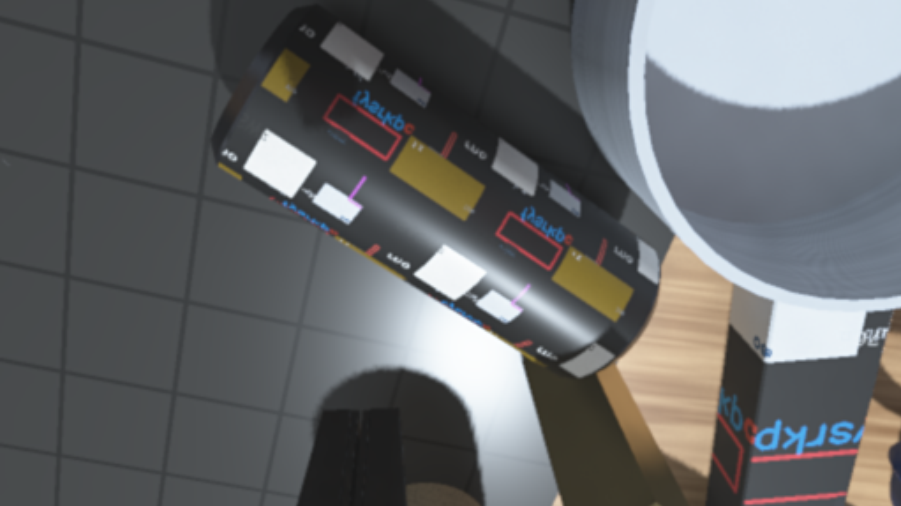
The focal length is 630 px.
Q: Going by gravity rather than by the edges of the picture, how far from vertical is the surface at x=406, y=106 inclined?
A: 38 deg
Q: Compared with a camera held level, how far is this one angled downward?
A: 66 deg
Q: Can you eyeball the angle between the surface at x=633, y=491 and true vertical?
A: 0 deg
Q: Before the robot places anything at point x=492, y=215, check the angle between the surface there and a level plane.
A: 25 deg
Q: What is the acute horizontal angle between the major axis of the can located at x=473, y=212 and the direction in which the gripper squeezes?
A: 36 deg
